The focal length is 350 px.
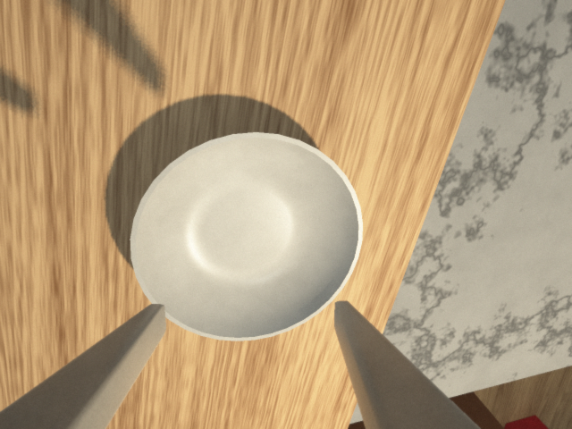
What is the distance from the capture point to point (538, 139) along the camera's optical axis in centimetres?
28.2

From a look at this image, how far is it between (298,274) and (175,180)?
11.6 cm

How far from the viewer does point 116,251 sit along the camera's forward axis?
23.6cm

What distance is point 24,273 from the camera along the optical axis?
0.228 metres

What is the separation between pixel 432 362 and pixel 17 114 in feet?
1.326

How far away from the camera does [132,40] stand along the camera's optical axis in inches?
7.55

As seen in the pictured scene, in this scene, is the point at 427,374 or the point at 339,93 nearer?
the point at 339,93

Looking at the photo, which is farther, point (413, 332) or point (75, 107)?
point (413, 332)

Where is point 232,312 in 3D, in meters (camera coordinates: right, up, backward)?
(-0.039, -0.072, -0.255)

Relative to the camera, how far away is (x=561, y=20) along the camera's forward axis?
24.6 cm

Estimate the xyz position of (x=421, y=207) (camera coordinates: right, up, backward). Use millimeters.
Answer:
(109, 5, -280)

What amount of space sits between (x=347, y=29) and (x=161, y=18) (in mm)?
110

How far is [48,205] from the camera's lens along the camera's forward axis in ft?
0.705

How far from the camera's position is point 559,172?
11.82 inches

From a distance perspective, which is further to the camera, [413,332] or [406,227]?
[413,332]

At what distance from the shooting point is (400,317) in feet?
1.066

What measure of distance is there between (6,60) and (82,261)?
12.4 centimetres
